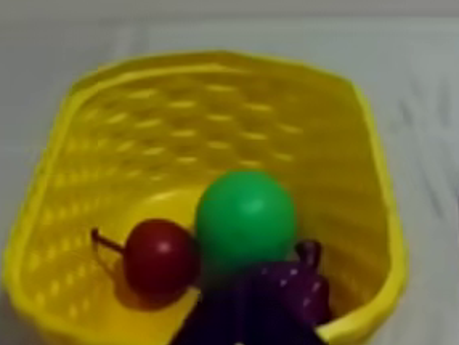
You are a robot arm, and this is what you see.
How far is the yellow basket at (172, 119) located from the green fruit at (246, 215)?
9.9 centimeters
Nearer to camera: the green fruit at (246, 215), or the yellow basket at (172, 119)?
the green fruit
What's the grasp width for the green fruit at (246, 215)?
6.4 centimeters
